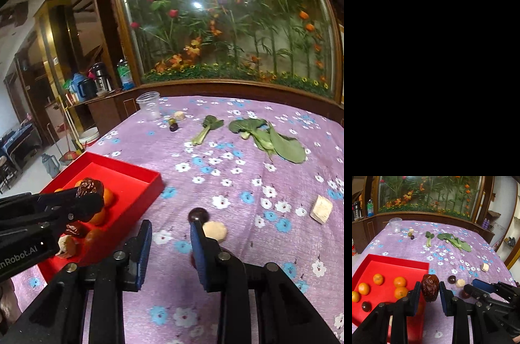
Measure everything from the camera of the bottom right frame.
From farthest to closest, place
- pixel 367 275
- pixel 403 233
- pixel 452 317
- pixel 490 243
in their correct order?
pixel 490 243
pixel 403 233
pixel 367 275
pixel 452 317

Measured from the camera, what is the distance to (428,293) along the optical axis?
0.329ft

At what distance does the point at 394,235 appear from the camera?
1.294 feet

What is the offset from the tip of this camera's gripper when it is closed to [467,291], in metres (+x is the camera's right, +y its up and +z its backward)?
(0.071, -0.019, -0.006)

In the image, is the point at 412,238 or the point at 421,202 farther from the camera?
the point at 421,202

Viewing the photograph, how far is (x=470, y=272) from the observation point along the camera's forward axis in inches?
11.87

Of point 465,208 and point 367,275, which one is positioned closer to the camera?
point 367,275

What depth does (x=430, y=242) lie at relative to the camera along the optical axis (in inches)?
15.56

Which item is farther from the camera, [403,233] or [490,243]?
[490,243]

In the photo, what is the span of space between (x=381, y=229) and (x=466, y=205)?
1.63 m

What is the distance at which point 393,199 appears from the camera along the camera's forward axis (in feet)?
2.85

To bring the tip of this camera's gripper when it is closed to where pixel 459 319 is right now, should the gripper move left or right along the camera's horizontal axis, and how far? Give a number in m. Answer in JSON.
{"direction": "right", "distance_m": 0.030}

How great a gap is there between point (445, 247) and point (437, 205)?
112.9 cm

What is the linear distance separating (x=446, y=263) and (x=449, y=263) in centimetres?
1.2

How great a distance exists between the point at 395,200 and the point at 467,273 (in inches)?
54.99

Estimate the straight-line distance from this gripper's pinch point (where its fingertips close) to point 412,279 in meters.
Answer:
0.12

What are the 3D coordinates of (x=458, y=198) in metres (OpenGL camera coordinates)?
(0.431, 1.102, -1.079)

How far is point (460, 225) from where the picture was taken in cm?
133.8

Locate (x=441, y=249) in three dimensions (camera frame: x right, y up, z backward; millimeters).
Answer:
(25, 47, -363)

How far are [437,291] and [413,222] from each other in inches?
24.26

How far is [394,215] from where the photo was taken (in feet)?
3.28

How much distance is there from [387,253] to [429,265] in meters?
0.19

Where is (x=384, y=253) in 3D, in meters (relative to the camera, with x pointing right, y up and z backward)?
(-0.214, 0.030, -0.280)

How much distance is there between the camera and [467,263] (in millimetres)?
335

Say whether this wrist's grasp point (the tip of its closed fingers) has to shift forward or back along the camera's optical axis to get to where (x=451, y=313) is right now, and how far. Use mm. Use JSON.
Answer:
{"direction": "back", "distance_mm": 66}

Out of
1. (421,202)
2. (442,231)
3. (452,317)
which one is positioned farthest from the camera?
(421,202)

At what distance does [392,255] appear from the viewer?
28.0 cm
